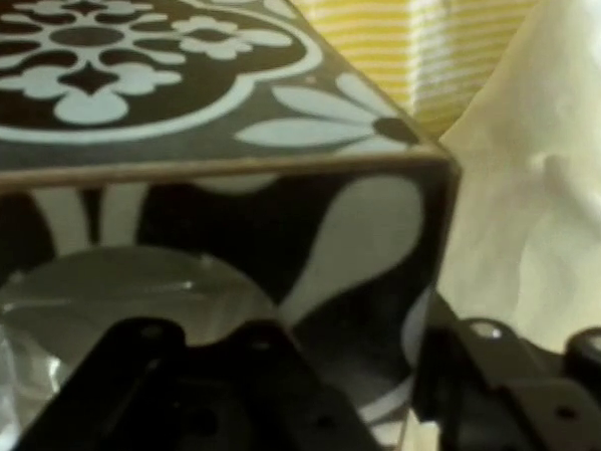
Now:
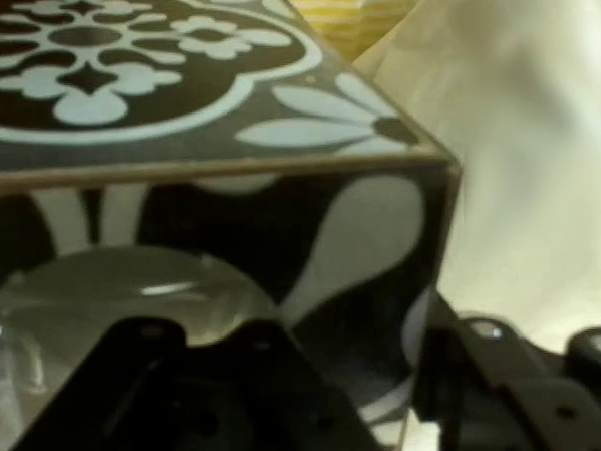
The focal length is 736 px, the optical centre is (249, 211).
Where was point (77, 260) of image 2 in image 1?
moved
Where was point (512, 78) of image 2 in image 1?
[547, 189]
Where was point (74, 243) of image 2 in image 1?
moved
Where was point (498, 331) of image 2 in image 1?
on the gripper
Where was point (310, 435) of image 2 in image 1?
on the gripper
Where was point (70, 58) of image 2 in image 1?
on the gripper
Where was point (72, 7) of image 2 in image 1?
on the gripper
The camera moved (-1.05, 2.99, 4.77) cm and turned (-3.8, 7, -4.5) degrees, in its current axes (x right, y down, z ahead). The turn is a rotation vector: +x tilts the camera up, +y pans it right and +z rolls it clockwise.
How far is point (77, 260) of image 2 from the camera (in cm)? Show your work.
In image 1: it moved, so can't triangulate
Depth by eye ≈ 11.8 cm
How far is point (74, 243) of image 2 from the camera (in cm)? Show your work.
In image 1: it moved, so can't triangulate
Depth by eye ≈ 11.6 cm
